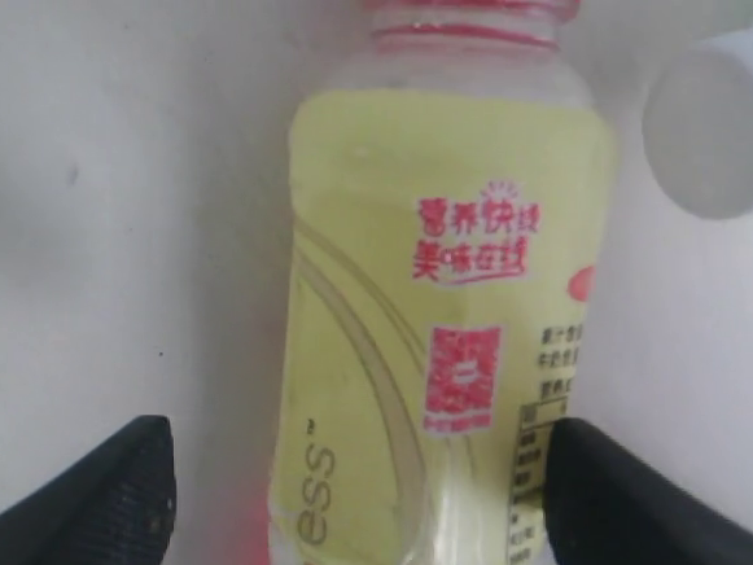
How far away does the yellow bottle @ x=454, y=156 sit from the point where this was shot?
102 mm

Relative to the gripper, how far over to the left or right is the yellow bottle @ x=454, y=156?
16 mm to the right

